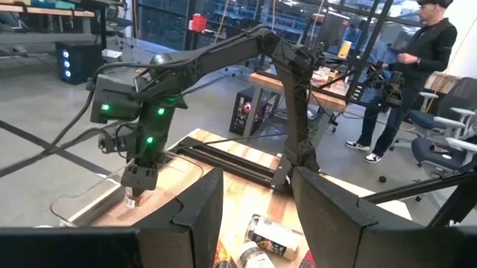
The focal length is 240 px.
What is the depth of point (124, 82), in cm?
38.7
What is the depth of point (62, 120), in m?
2.430
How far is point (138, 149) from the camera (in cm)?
42.8
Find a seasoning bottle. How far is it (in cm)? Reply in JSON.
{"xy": [276, 238], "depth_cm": 48.8}
